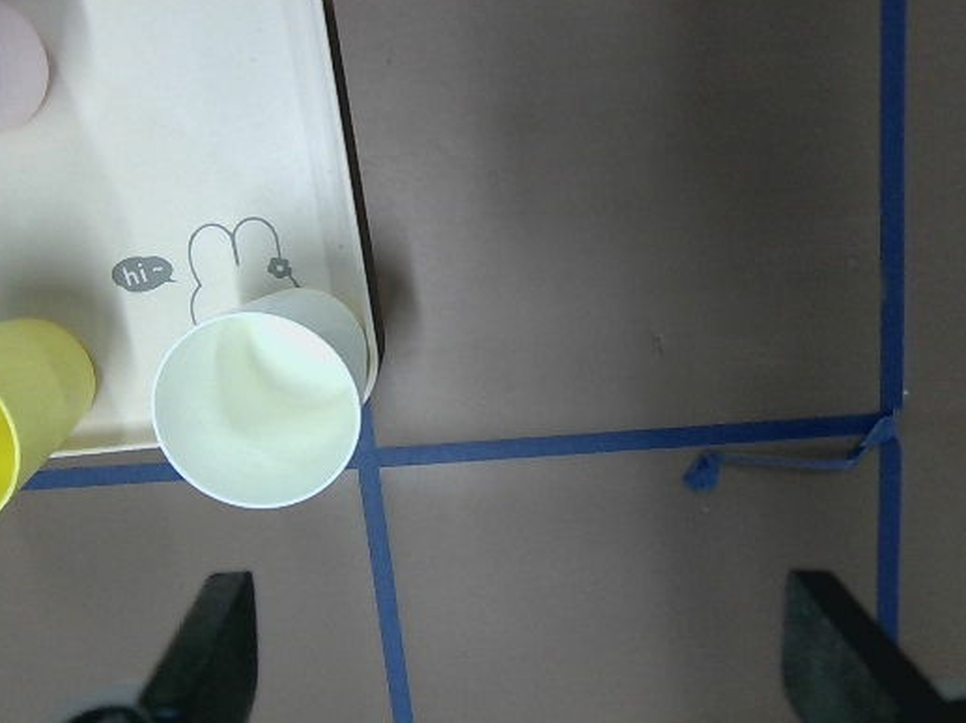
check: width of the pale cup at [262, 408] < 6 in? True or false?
True.

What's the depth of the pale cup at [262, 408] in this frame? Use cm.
38 cm.

